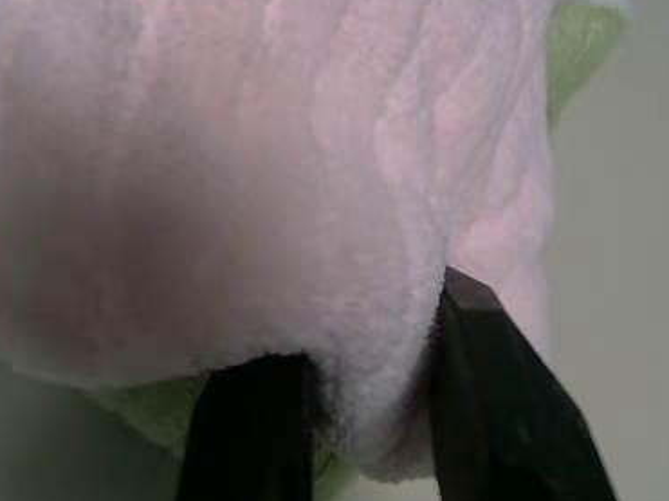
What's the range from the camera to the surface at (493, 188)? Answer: ~13.2cm
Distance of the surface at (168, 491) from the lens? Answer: ~15.3cm
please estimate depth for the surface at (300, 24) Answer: ~10.2cm
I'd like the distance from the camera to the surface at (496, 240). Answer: ~13.0cm
